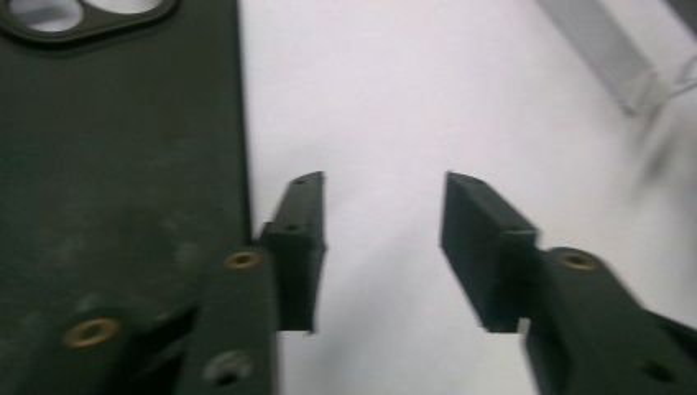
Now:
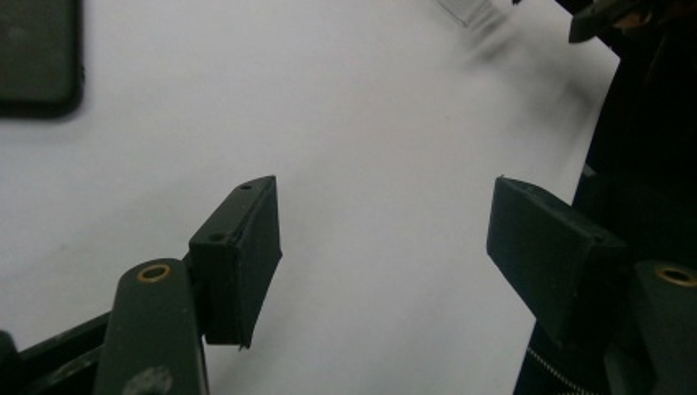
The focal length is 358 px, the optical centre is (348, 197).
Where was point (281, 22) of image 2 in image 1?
[453, 144]
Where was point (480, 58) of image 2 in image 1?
[646, 167]
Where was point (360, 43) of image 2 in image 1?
[533, 166]
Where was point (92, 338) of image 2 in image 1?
on the gripper
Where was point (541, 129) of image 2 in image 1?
out of view
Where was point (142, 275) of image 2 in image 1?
on the gripper
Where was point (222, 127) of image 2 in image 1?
[402, 337]
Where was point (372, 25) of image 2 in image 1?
[542, 133]
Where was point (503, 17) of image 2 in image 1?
[666, 96]
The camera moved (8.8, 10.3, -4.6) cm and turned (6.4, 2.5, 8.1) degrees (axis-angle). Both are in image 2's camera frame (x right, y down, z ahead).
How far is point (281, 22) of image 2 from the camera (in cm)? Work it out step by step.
Match in image 1: (453, 144)
Lens distortion: small
With the camera's turn undone = (453, 144) rotated by (-6.4, -2.5, -8.1) degrees = (430, 172)
Parallax in y = 172 - 22 = 150 px
Pixels from centre = 172 - 197 = -25 px
Depth = (focal length · move down - pixels from centre · move ahead) / parallax = (358 · 10.3 - (-25) · (-4.6)) / 150 = (3687.4 - 115) / 150 = 3572.4 / 150 = 23.8 cm
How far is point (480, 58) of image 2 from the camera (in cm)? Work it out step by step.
Match in image 1: (646, 167)
Lens distortion: small
With the camera's turn undone = (646, 167) rotated by (-6.4, -2.5, -8.1) degrees = (614, 168)
Parallax in x = 614 - 480 = 134 px
Pixels from centre = 614 - 348 = 266 px
Depth = (focal length · move right - pixels from centre · move ahead) / parallax = (358 · 8.8 - 266 · (-4.6)) / 134 = (3150.4 - (-1223.6)) / 134 = 4374 / 134 = 32.6 cm
